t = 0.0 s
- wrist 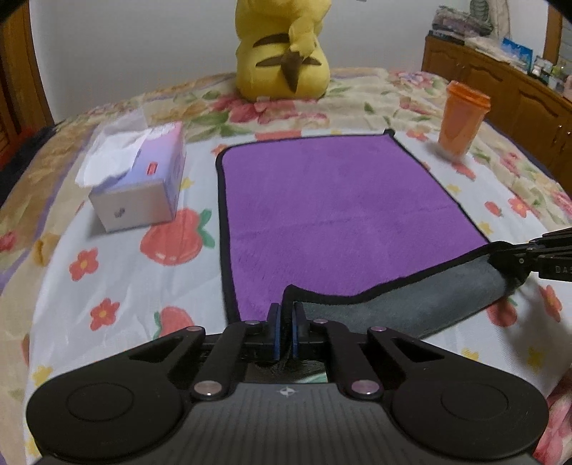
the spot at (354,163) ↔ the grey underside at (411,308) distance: 228 millimeters.
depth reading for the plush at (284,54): 471 millimeters.
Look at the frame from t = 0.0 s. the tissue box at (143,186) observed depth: 230 millimeters.
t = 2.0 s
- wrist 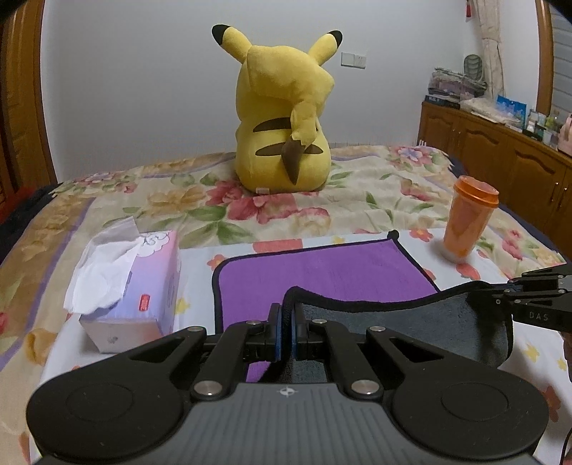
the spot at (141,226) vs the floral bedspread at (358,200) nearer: The spot at (141,226).
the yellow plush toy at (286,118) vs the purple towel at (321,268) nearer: The purple towel.
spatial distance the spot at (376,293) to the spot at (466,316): 127 millimeters.
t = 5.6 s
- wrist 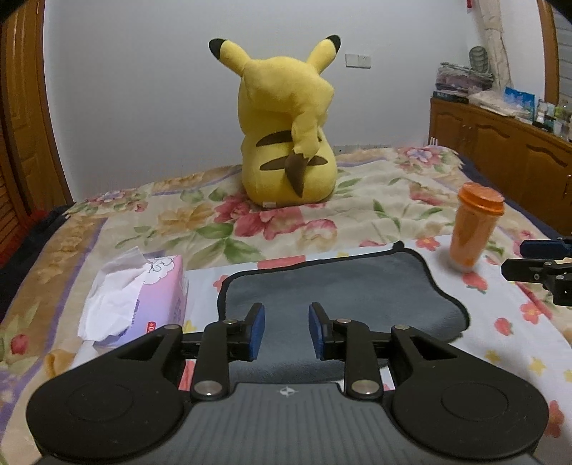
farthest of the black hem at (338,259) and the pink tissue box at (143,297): The black hem.
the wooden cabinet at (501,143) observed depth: 1038 millimeters.
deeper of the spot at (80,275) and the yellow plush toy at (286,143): The yellow plush toy at (286,143).
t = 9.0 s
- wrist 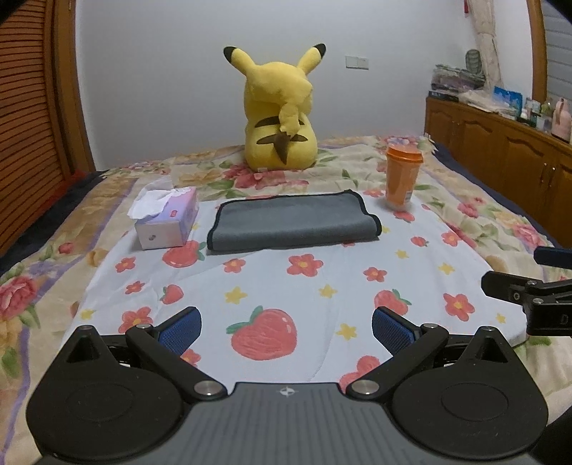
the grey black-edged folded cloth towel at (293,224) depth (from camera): 475 millimeters.
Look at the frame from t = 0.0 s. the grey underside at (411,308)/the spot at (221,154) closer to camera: The grey underside at (411,308).
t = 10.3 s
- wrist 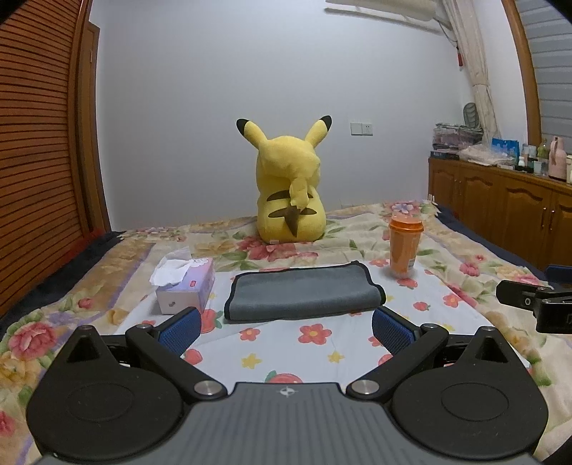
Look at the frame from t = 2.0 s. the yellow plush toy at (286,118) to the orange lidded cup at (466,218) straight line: 418 millimeters.
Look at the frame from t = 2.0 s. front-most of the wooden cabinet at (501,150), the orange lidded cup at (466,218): The orange lidded cup.
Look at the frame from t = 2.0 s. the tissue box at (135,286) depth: 237 millimeters.
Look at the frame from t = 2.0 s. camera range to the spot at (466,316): 222 millimeters.
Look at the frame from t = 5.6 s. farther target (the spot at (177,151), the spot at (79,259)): The spot at (177,151).
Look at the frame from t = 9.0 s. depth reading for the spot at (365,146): 1012 millimeters.
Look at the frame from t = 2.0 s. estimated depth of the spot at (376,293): 328 millimeters.
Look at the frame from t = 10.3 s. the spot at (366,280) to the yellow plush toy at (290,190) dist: 394 millimeters.
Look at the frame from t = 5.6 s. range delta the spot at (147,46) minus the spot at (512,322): 737 millimeters.
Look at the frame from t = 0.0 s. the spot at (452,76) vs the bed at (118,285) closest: The bed at (118,285).
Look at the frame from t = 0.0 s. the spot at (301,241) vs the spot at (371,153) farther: The spot at (371,153).
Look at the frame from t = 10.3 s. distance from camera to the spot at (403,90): 1668 millimeters.
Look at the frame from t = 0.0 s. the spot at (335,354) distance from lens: 77 millimeters.
